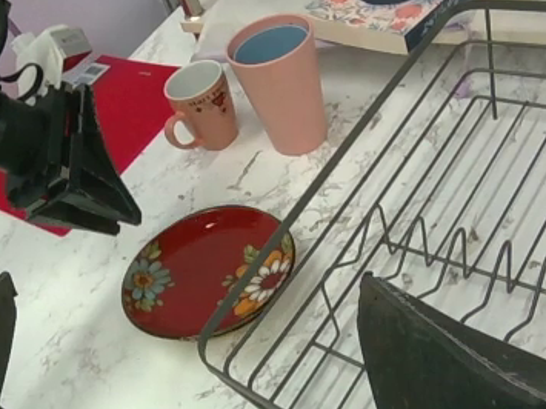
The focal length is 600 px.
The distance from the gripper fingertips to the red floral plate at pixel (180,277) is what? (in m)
0.40 m.
